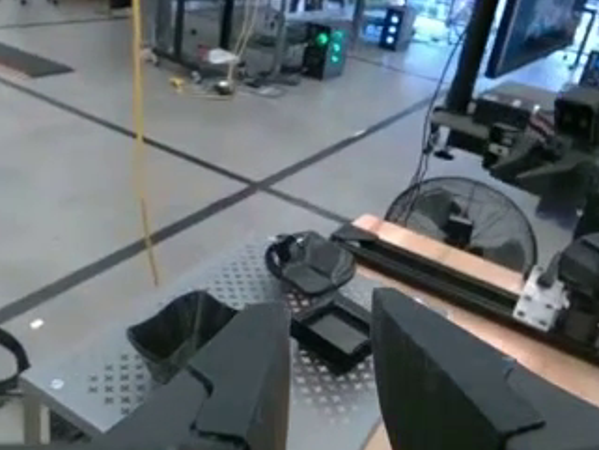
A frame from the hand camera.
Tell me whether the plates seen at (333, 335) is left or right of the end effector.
right

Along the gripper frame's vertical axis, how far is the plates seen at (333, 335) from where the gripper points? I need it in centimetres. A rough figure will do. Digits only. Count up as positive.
-22

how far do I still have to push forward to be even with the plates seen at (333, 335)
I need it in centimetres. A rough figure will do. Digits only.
34

